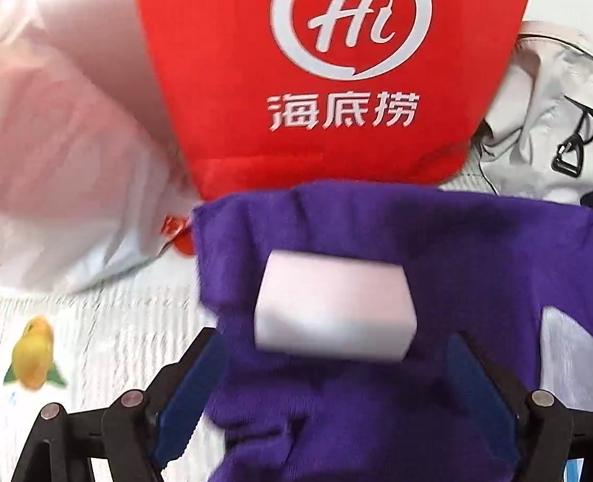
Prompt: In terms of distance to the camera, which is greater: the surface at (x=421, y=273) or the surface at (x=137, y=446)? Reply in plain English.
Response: For the surface at (x=421, y=273) versus the surface at (x=137, y=446), the deeper object is the surface at (x=421, y=273).

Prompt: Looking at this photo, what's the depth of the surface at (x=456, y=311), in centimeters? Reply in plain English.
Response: Seen from the camera, the surface at (x=456, y=311) lies at a depth of 20.3 centimetres.

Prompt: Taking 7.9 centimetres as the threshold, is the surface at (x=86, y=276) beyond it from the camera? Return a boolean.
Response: True

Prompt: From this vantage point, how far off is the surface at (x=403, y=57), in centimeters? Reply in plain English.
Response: The photo places the surface at (x=403, y=57) at a depth of 15.7 centimetres.

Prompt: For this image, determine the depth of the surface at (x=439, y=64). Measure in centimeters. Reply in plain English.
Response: From the viewpoint of this photo, the surface at (x=439, y=64) is 16.2 centimetres away.

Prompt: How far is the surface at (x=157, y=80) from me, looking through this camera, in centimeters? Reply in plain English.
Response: The depth of the surface at (x=157, y=80) is 16.2 centimetres.

